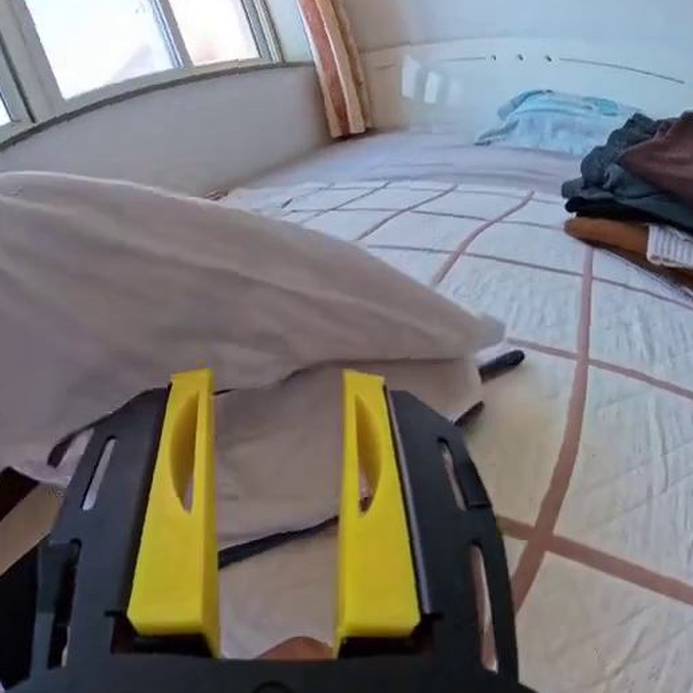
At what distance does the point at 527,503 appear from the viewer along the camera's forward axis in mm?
236

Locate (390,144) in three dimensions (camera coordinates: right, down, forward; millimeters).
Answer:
(240, -997, 1760)

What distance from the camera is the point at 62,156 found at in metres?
1.04

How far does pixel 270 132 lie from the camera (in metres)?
1.78

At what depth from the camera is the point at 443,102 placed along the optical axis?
6.494ft

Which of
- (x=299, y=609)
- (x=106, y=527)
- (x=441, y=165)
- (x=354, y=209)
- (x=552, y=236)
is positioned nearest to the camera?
(x=106, y=527)

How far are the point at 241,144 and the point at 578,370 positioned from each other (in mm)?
1806

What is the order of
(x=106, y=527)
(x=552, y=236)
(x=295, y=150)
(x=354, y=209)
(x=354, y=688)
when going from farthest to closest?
(x=295, y=150)
(x=354, y=209)
(x=552, y=236)
(x=106, y=527)
(x=354, y=688)

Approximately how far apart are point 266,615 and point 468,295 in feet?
1.39

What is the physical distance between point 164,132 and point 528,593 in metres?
1.79

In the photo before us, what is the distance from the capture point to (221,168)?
5.257 ft

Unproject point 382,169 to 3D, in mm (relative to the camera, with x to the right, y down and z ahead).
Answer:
(138, -616, 1267)

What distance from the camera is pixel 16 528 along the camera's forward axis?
95.6 cm

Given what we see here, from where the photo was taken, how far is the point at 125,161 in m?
1.24

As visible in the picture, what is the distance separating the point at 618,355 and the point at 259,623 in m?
0.42

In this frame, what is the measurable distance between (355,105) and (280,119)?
0.48m

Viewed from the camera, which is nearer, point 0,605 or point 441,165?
point 0,605

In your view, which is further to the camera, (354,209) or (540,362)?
(354,209)

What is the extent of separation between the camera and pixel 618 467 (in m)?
0.24

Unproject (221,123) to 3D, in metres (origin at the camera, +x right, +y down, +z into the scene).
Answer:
(-0.528, -1.060, 1.563)

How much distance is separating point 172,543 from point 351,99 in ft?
7.96

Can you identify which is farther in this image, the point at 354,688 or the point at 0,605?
the point at 0,605

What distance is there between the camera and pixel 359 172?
1.28 meters
